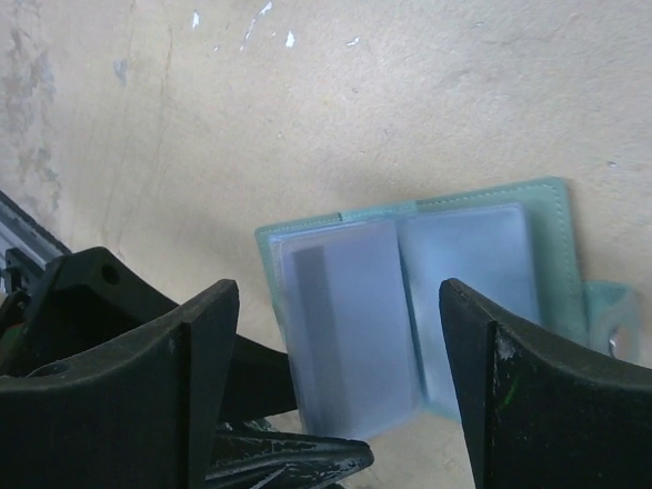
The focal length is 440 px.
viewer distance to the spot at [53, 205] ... 407 millimetres
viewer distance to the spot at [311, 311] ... 167 millimetres
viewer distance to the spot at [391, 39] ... 182 millimetres
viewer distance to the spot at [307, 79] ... 212 millimetres
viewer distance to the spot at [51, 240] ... 429 millimetres
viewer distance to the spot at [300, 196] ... 232 millimetres
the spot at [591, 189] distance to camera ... 151 millimetres
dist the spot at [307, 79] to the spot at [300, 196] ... 58 millimetres
